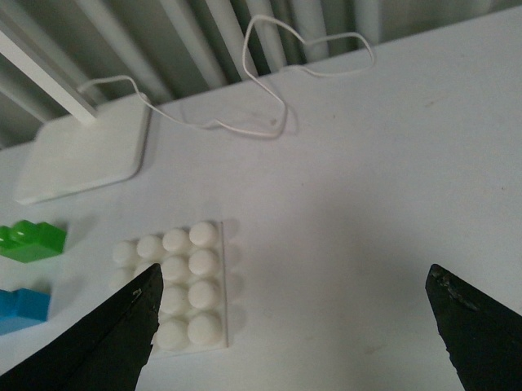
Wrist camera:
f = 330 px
Report the distance the block at (28, 242) lies ahead of the fingertips along the gripper's heading. Measure in m. 0.226m
If you want to line up with the block at (28, 242), is it a left or a right move? left
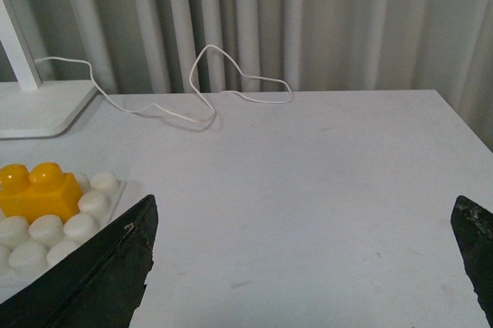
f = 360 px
Report the distance the yellow block lies ahead of the fingertips along the gripper's heading. Measure in m. 0.170m
If you want to line up with the yellow block, is it a left or a right move? left
